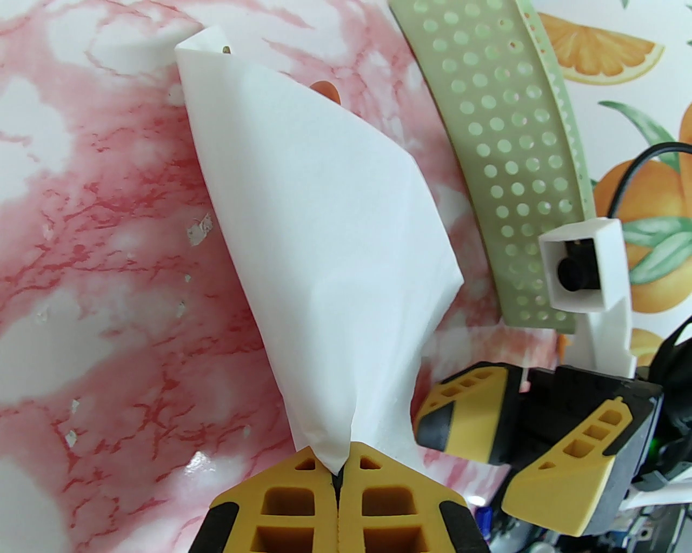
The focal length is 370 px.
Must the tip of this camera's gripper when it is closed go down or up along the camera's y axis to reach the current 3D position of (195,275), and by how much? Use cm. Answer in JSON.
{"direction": "up", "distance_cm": 4.7}

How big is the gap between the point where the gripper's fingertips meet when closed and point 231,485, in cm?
3.9

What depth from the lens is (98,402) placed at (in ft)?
0.247

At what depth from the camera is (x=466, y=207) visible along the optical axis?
23.5 cm

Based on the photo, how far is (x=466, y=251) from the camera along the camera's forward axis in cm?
23.2

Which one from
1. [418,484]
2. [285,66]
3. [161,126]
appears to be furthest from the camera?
[285,66]

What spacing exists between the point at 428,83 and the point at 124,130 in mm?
193

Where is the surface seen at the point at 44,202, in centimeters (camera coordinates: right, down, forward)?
(-7.4, -1.9, 6.7)

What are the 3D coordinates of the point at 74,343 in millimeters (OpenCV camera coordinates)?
(-66, 17, 72)

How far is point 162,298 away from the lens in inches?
3.63

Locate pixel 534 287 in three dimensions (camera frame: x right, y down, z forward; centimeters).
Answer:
(14.6, 0.7, 24.0)

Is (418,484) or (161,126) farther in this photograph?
(161,126)

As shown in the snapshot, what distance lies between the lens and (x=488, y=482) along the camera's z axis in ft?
0.919

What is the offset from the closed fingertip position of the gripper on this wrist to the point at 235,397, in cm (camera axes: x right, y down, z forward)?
(-2.7, -0.8, 1.6)

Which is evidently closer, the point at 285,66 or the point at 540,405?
the point at 285,66

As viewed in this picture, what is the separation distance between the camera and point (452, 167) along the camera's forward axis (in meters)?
0.225

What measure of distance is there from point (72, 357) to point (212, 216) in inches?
2.31

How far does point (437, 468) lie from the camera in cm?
20.2

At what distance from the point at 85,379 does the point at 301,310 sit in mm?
61

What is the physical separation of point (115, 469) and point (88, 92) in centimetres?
10.6

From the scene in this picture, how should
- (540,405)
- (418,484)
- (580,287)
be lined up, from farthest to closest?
(540,405) → (580,287) → (418,484)

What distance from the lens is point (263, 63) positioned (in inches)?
4.62

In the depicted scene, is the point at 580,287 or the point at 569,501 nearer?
the point at 569,501

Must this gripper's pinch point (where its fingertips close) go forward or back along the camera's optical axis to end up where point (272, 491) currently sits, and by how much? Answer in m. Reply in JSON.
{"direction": "back", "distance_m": 0.024}

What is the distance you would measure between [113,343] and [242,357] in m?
0.042

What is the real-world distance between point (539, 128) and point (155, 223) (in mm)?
203

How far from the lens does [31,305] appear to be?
0.064 metres
